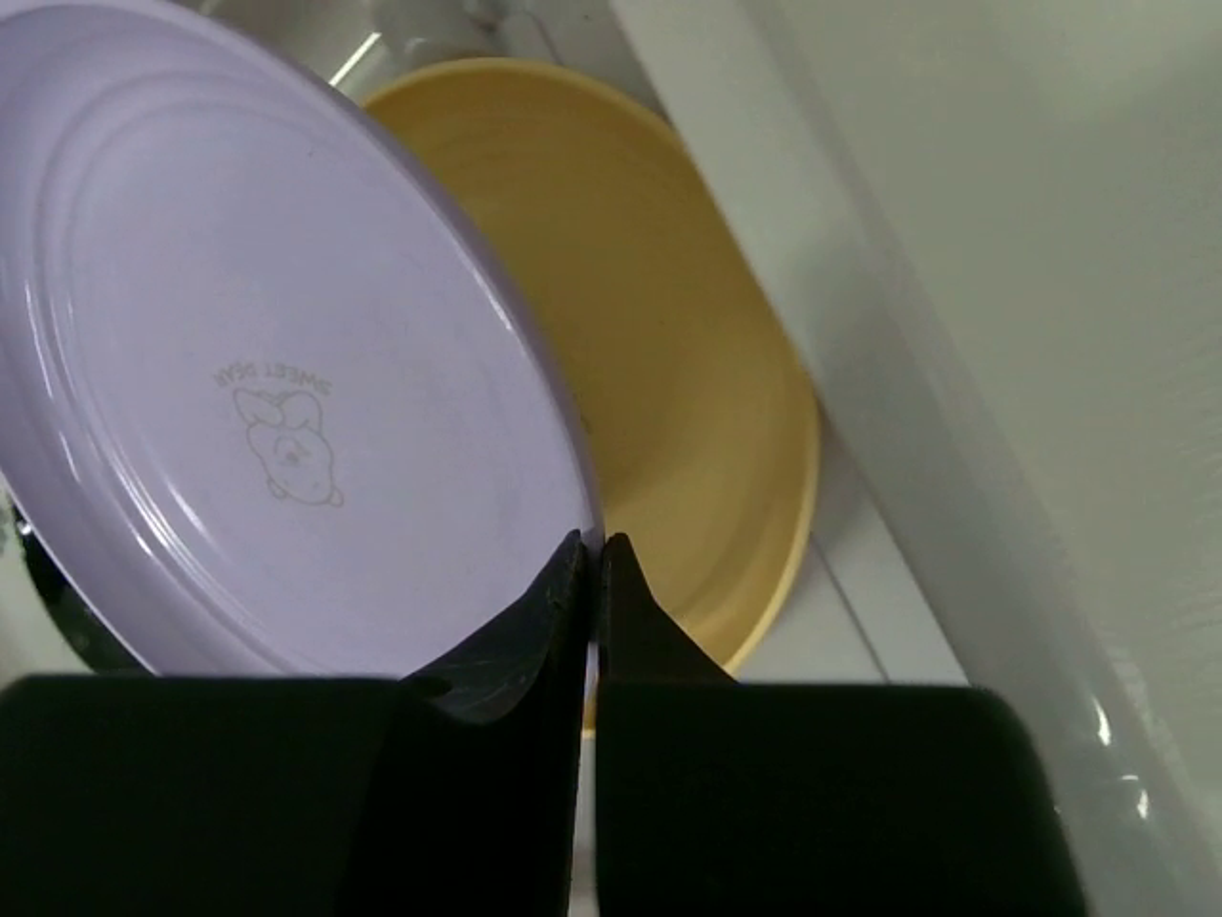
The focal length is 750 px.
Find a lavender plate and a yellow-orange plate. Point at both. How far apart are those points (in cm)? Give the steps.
Lavender plate: pixel (294, 453), depth ≈ 18.8 cm
Yellow-orange plate: pixel (587, 195), depth ≈ 20.7 cm
Difference in the image plane ≈ 10.2 cm
Depth difference = 20.7 − 18.8 = 1.9 cm
Straight-line distance = √(difference in the image plane² + depth difference²) = √(10.2² + 1.9²) = 10.4 cm
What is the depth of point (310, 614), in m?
0.208
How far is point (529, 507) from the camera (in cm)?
16.1
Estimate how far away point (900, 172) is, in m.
0.182
